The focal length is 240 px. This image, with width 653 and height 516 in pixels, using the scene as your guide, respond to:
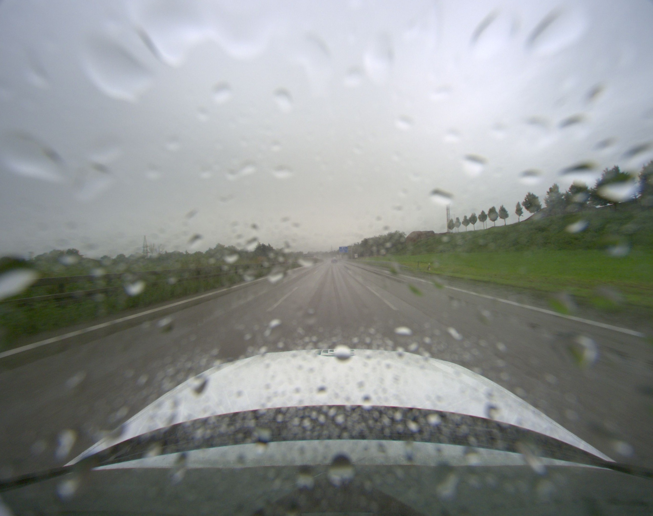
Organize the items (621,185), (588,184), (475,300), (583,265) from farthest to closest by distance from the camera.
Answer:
(588,184) → (621,185) → (583,265) → (475,300)

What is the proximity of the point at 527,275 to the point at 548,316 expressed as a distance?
41.4ft

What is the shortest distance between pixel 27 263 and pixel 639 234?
1644 inches

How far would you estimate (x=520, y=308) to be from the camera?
22.8ft

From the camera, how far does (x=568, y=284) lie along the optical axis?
12.3 m

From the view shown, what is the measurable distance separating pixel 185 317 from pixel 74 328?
89.6 inches

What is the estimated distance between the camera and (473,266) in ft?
82.0

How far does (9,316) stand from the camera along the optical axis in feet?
16.2

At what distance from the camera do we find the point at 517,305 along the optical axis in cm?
739

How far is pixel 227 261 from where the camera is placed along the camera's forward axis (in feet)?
55.7

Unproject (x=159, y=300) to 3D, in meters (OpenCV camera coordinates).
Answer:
(-6.38, 1.62, 9.09)

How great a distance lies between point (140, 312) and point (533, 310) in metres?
11.2

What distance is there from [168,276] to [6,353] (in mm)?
6568

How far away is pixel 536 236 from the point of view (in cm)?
3698

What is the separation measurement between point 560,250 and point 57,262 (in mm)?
42893

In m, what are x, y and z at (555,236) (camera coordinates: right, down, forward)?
(31.44, -2.82, 34.22)

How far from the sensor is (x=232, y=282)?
50.5 ft

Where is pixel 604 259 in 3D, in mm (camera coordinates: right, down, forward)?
(21465, 211, 19193)

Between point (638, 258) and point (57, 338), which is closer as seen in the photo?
point (57, 338)

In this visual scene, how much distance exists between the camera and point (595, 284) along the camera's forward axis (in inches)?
449

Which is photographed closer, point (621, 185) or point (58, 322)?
point (58, 322)

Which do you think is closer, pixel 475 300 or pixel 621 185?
pixel 475 300

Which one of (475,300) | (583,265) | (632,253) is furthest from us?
(632,253)
